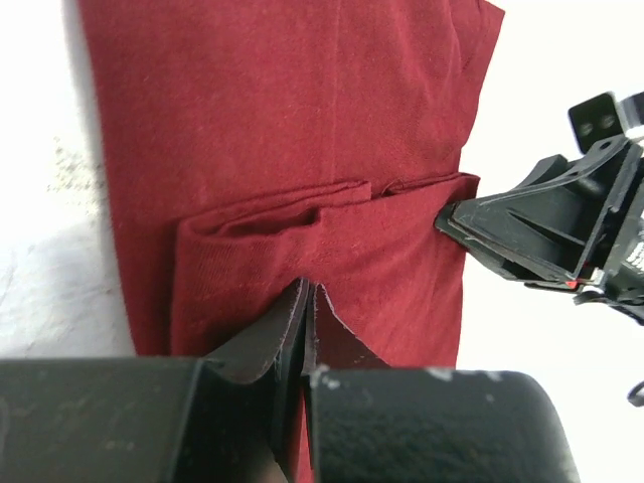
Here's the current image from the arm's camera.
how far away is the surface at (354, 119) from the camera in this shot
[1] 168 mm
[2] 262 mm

1

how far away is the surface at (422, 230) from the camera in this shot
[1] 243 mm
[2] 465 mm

1

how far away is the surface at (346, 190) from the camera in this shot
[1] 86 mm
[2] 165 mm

2

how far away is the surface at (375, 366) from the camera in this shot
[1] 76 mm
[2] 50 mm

1

